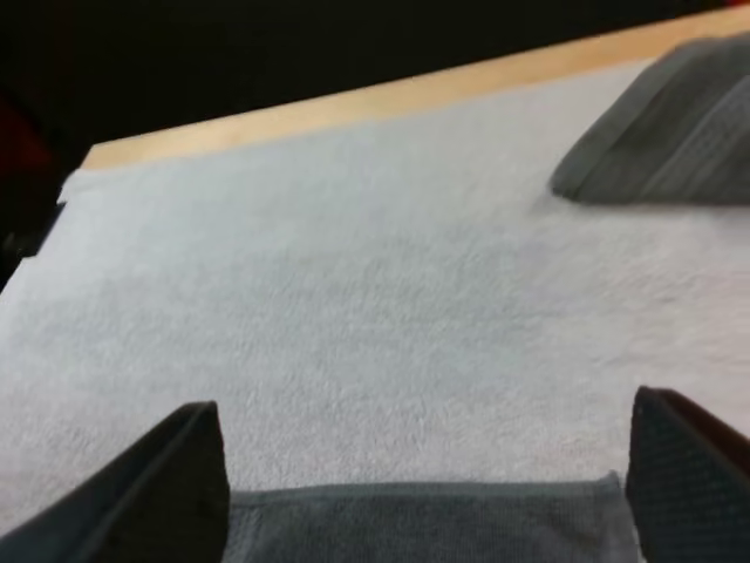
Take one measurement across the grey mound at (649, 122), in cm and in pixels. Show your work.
Physical size: about 7.8 cm
Edge pixels: (649, 66), (649, 203)
Size in pixels = 203 - 66 = 137 px
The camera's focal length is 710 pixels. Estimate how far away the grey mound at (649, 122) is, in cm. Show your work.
Distance = focal length * physical size / size in pixels = 710 * 7.8 / 137 = 40.4 cm
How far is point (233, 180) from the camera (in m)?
0.644
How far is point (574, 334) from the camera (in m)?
0.401
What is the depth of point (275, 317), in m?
0.519
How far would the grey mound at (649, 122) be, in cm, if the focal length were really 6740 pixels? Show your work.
Distance = focal length * physical size / size in pixels = 6740 * 7.8 / 137 = 383.7 cm
